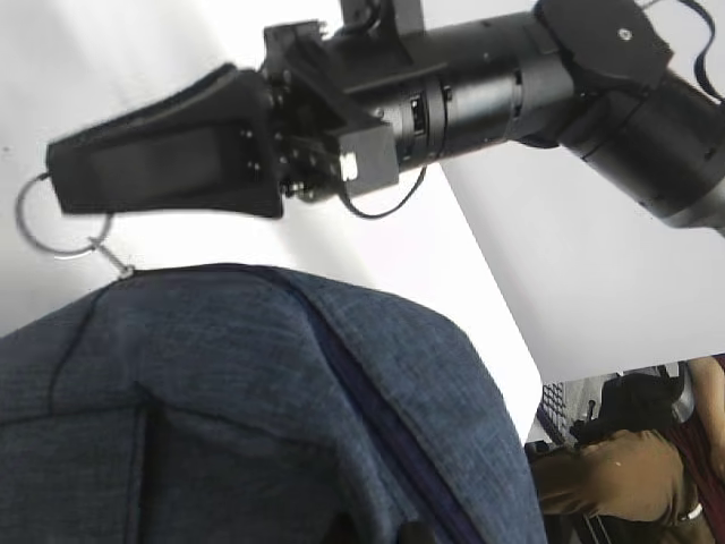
[INFO] camera range to point (660, 341): 0.693 m
[INFO] camera range to point (60, 104): 0.335 m
[INFO] camera range to point (214, 27): 0.470 m
[INFO] camera range to point (225, 244): 0.399 m
[INFO] camera range to point (690, 32): 0.540 m
